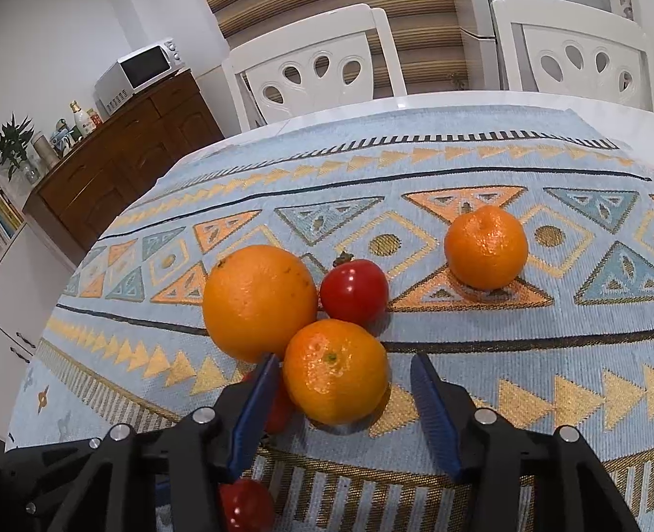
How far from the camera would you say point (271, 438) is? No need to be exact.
The camera is 124 millimetres from point (271, 438).
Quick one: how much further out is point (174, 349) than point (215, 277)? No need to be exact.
Point (174, 349) is farther by 49 millimetres.
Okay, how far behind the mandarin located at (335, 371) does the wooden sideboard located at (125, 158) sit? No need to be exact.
That's about 1011 millimetres.
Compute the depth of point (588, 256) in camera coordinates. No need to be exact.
119 millimetres, roughly.
